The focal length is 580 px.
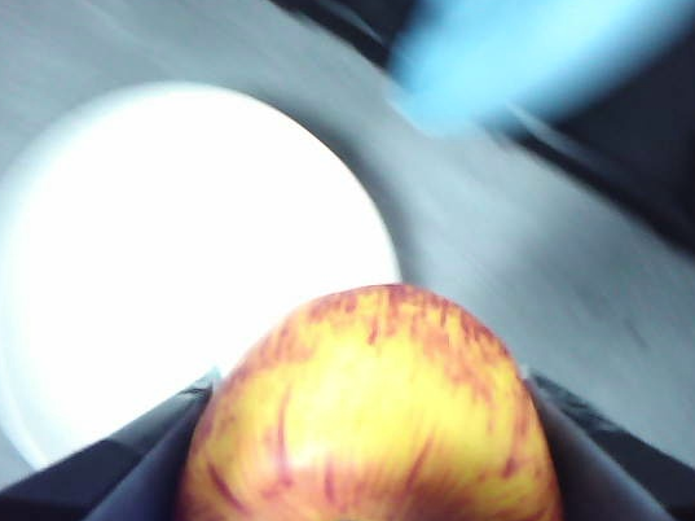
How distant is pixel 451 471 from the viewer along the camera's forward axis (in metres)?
0.080

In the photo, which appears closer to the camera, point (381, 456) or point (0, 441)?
point (381, 456)

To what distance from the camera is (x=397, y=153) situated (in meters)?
0.298

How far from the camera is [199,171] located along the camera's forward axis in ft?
0.984

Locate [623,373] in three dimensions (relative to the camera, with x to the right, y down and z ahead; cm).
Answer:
(13.0, 5.3, 27.0)

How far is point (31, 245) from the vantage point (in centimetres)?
30.1

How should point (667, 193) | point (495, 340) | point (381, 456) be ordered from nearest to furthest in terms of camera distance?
point (381, 456) < point (495, 340) < point (667, 193)

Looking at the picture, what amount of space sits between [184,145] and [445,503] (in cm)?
25.3

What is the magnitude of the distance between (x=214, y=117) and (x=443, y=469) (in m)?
0.244

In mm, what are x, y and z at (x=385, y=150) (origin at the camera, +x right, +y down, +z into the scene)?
(19, -56, 299)

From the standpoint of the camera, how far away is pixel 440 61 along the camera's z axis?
0.189 m

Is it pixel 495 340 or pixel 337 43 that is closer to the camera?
pixel 495 340

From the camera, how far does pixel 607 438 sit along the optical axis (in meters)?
0.097

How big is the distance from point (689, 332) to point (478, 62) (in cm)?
18.0

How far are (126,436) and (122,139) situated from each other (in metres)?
0.231

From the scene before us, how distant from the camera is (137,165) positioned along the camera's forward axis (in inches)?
11.91

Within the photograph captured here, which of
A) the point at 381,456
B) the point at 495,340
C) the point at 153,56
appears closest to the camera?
the point at 381,456

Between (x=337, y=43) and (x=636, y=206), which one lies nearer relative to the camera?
(x=636, y=206)

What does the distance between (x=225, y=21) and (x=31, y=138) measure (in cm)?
12.3

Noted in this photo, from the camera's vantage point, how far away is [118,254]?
1.002 feet

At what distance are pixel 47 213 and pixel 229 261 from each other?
9.4cm

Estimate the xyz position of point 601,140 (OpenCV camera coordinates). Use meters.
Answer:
(0.120, -0.057, 0.275)

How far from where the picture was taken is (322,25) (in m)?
0.308
